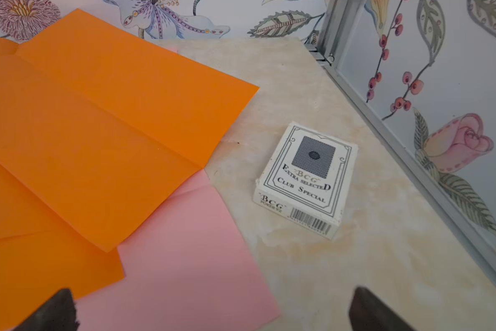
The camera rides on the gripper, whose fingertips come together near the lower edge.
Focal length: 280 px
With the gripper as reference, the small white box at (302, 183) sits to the right.
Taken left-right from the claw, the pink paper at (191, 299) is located 1.4 cm to the left.
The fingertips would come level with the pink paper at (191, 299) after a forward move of 5.5 cm.
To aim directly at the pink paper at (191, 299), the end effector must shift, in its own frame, down.
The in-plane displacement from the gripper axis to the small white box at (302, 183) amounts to 7.1 cm to the right and 3.5 cm down.
